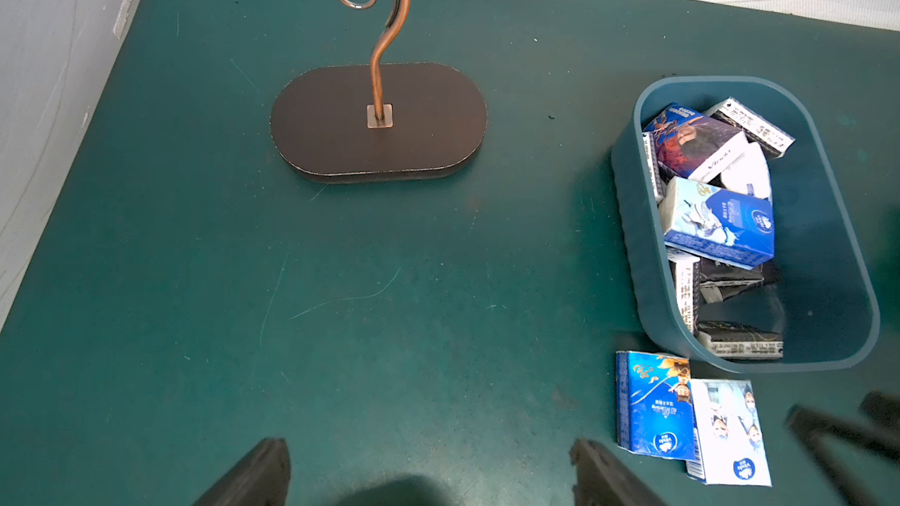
Input: Sideways distance, fingertips to the box near (656,424) (cm)?
Output: Right by 17.7 centimeters.
Input: If the gripper moves 7 centimeters in the direction it points, is it still short of the box near (656,424), or not? True or false?
Output: True.
